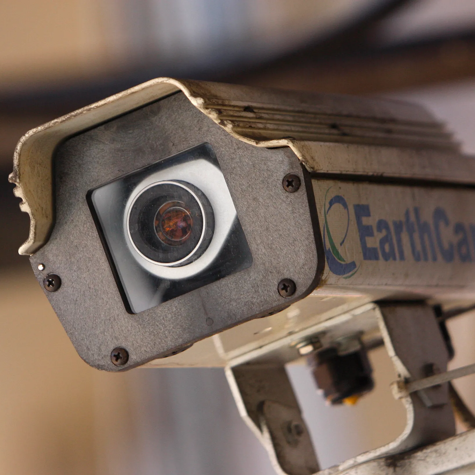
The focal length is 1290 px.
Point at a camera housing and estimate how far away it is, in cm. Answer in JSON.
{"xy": [249, 220], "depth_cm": 55.5}
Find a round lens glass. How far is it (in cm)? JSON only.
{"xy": [173, 223], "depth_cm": 57.2}
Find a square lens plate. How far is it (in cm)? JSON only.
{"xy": [152, 274], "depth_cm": 57.8}
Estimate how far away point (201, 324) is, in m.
0.56
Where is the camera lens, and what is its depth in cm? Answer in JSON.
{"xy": [170, 223], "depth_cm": 57.3}
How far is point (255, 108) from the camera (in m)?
0.58
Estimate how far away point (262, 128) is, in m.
0.57
